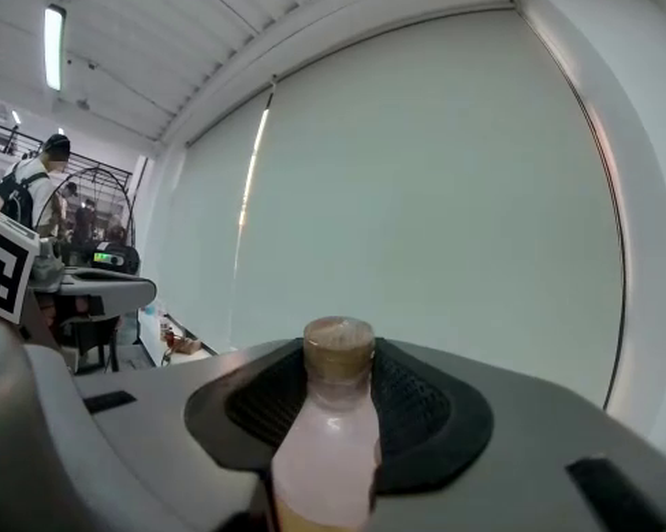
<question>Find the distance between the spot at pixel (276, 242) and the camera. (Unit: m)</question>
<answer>1.045 meters</answer>
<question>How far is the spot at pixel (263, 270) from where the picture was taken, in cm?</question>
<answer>108.3 centimeters</answer>
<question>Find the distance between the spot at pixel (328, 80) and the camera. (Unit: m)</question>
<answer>0.979 meters</answer>
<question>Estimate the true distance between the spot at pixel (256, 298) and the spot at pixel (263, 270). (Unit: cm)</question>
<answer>16.2 centimeters</answer>
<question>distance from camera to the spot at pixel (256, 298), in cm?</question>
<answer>109.3 centimeters</answer>
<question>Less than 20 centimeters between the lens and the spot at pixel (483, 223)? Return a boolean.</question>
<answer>false</answer>
